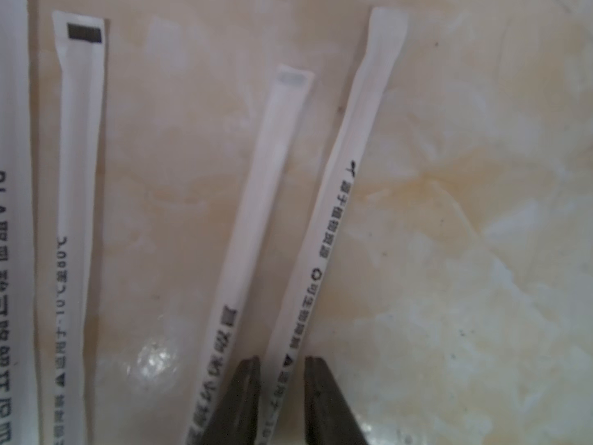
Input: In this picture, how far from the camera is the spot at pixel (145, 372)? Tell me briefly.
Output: Around 94 mm.
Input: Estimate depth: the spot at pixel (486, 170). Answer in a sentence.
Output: The spot at pixel (486, 170) sits about 111 mm away.
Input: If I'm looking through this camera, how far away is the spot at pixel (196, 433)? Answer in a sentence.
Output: The camera is 96 mm from the spot at pixel (196, 433).
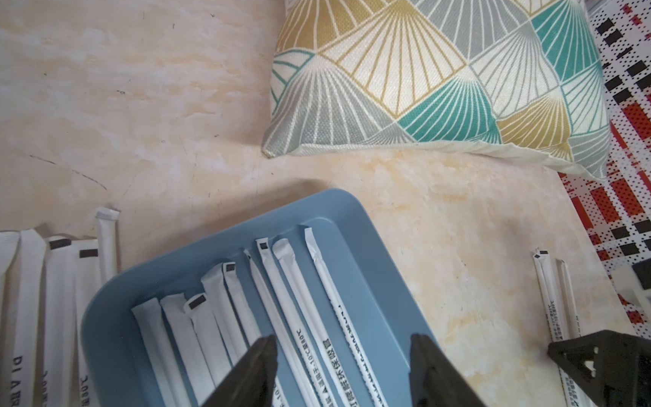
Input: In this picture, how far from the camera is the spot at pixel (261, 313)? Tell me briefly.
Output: Around 194 mm.
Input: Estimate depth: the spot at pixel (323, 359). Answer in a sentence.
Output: The spot at pixel (323, 359) sits about 197 mm away.
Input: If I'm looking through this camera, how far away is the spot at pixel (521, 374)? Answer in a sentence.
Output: The camera is 267 mm from the spot at pixel (521, 374).
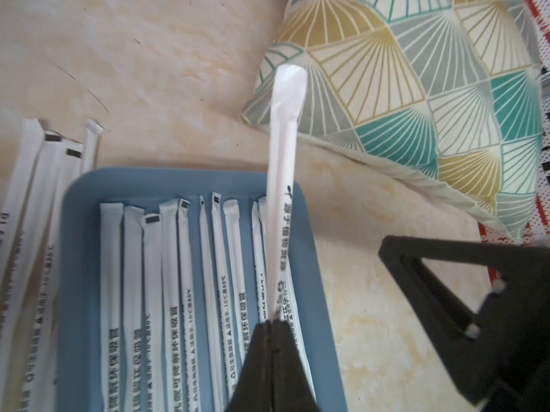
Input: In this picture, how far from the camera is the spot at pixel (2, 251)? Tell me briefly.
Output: Around 142 mm.
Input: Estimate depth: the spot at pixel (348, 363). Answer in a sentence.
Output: The spot at pixel (348, 363) sits about 257 mm away.
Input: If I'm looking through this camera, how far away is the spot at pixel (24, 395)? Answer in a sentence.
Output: The camera is 132 mm from the spot at pixel (24, 395).
